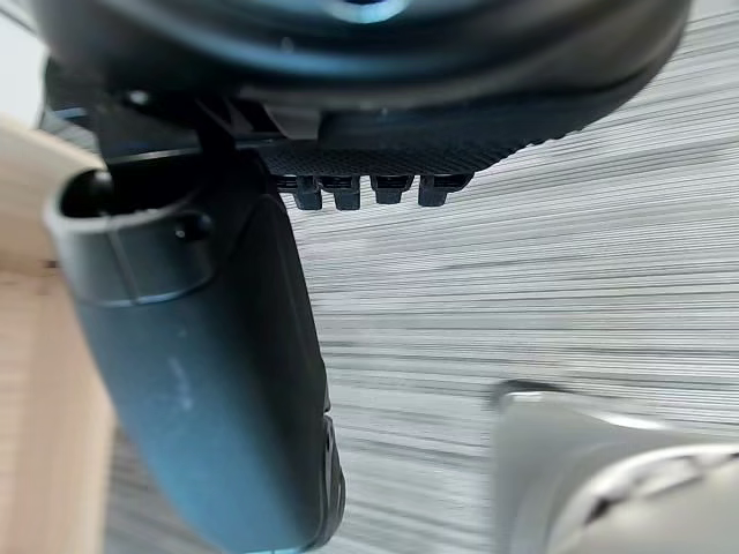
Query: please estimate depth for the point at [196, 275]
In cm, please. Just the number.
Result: 4.8
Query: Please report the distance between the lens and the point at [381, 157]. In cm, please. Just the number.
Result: 6.6
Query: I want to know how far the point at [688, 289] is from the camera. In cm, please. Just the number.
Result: 44.5
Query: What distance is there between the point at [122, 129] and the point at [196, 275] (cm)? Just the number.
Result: 2.3
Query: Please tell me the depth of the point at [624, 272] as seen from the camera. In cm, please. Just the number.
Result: 47.7
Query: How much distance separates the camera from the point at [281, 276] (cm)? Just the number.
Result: 6.1
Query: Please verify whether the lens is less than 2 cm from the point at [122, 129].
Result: nope
